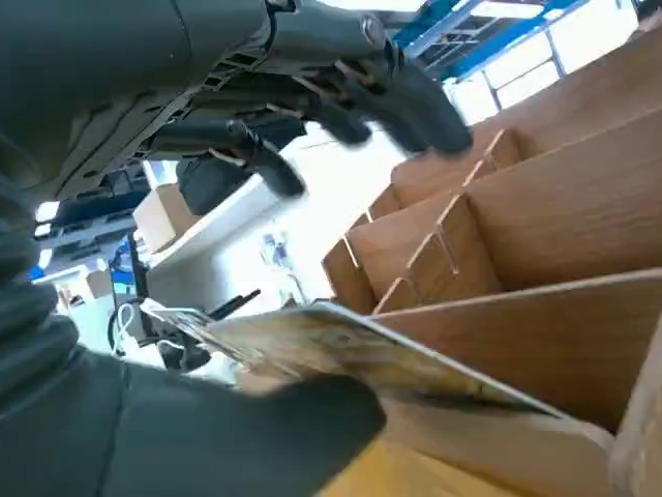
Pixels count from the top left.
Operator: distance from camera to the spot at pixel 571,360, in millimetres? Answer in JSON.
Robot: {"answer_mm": 108}
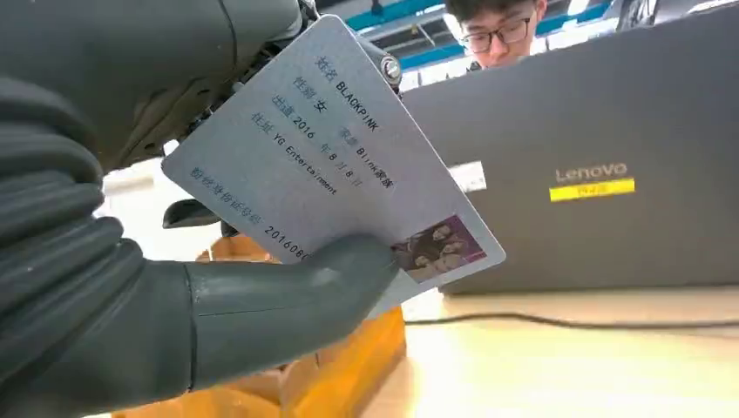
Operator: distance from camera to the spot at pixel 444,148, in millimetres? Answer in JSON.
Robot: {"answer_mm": 418}
